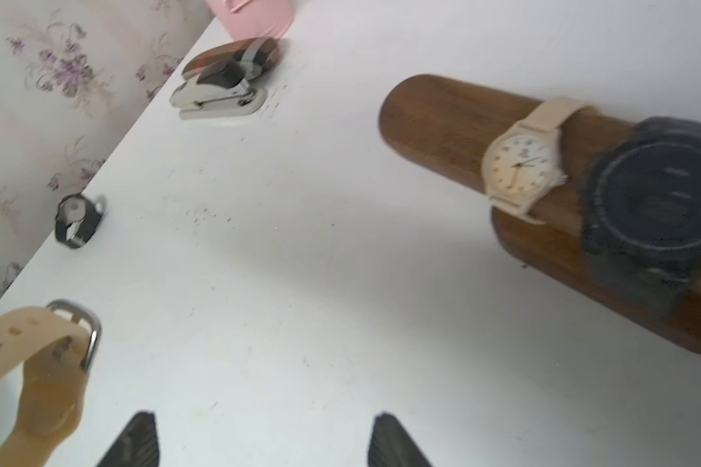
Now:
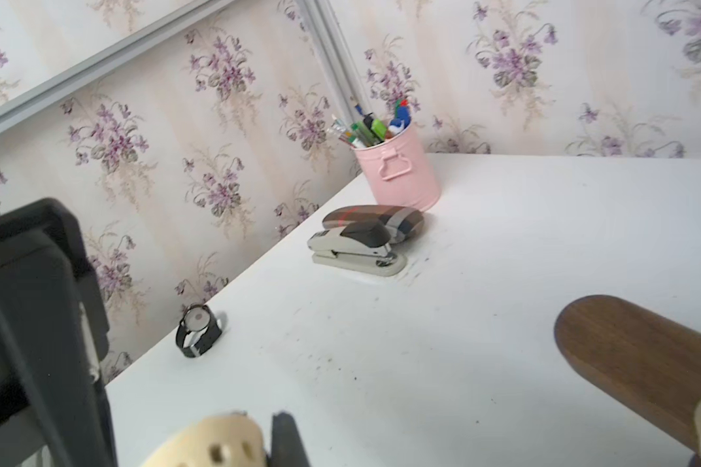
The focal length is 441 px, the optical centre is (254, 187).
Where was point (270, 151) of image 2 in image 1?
[111, 8]
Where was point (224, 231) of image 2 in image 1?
[85, 111]
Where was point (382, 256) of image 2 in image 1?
[242, 94]
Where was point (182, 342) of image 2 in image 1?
[64, 236]
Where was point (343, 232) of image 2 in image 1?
[199, 79]
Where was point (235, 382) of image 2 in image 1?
[123, 257]
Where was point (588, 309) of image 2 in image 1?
[404, 92]
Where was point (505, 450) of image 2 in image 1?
[356, 242]
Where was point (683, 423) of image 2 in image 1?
[475, 174]
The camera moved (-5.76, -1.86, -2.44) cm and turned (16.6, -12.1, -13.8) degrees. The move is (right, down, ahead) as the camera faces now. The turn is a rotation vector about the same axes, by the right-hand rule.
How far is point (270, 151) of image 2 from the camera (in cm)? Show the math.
Same point in image 1: (111, 8)
Lens distortion: small, but non-square pixels can throw off triangulation
Estimated depth ≈ 83.5 cm
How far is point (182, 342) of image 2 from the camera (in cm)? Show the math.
Same point in image 1: (64, 236)
Lens distortion: small, but non-square pixels can throw off triangulation
Estimated depth ≈ 62.4 cm
